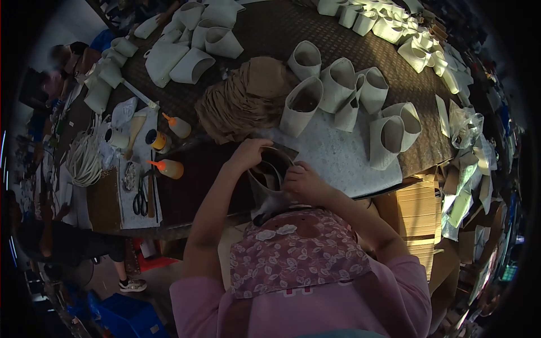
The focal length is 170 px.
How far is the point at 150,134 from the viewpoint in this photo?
0.559 meters

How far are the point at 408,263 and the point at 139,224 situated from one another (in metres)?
0.968

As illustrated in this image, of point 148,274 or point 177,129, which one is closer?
point 177,129

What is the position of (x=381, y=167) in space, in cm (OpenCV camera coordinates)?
(42.4, -2.6, 54.3)

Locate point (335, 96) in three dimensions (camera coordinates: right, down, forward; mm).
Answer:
(235, -264, 513)

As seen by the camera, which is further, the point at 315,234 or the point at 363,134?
the point at 363,134

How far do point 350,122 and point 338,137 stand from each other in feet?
0.341

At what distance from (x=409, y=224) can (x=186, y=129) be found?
1.296 meters

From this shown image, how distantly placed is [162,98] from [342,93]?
0.819 metres

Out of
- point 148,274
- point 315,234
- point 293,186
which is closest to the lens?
point 315,234

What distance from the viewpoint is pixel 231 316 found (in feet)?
0.578

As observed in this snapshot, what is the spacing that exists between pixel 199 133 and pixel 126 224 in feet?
1.989

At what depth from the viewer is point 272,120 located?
614 mm

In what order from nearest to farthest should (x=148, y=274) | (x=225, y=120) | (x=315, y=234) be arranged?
1. (x=315, y=234)
2. (x=225, y=120)
3. (x=148, y=274)

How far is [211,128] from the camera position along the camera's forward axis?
61.3 cm

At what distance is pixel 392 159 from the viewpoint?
1.565 ft

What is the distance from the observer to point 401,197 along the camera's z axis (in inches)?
31.83

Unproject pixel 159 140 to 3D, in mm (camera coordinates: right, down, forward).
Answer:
(-421, -134, 583)

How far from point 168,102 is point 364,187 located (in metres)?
0.947

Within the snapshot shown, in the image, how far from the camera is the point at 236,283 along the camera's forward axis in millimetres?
217

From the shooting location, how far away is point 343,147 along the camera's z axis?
2.060ft

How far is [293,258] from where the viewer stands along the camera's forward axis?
230 mm
